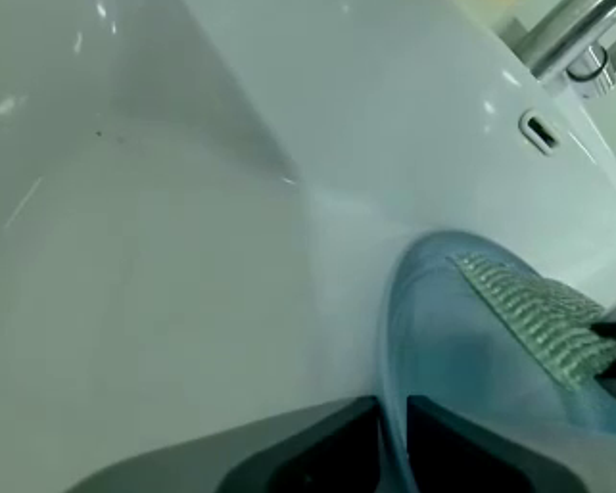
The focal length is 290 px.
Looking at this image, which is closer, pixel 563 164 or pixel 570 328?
pixel 570 328

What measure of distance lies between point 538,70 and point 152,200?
0.27m

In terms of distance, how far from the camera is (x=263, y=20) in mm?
118

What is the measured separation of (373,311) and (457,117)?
127 millimetres

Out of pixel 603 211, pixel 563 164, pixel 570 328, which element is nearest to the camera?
pixel 570 328

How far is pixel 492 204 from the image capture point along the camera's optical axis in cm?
19.1

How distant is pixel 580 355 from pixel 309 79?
19.0cm

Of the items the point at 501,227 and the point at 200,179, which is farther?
the point at 501,227

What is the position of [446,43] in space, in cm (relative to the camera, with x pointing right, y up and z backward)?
(6.8, 11.2, -12.5)

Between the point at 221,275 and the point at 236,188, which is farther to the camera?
the point at 236,188

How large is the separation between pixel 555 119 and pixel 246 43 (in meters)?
0.21

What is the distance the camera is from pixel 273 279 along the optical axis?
136 mm

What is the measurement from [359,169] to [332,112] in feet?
0.12

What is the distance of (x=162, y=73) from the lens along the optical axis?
12.6cm

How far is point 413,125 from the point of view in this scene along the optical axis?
0.15 meters

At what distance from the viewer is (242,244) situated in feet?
0.45

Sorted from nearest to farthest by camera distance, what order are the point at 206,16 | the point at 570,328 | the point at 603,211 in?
1. the point at 570,328
2. the point at 206,16
3. the point at 603,211

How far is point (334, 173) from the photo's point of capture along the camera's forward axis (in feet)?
0.55

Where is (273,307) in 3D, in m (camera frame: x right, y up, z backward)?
(-0.016, -0.027, -0.129)

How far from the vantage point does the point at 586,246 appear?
0.24 meters

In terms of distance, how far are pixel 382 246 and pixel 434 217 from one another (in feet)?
0.18

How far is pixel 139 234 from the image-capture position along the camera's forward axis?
11.1cm

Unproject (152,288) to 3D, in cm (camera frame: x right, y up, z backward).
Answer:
(-5.7, -1.5, -10.5)
